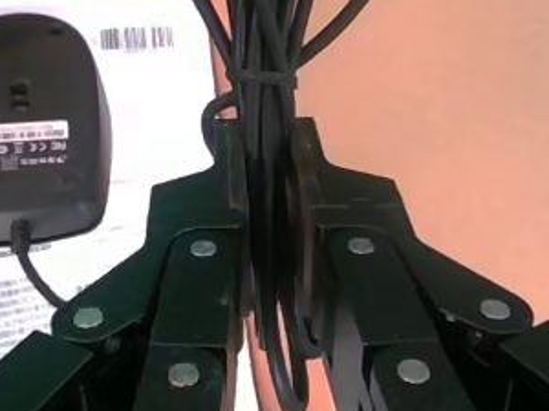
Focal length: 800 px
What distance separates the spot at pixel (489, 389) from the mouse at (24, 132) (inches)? 8.1
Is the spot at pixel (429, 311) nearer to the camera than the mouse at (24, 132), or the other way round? spot at pixel (429, 311)
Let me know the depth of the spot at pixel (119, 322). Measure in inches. 4.0
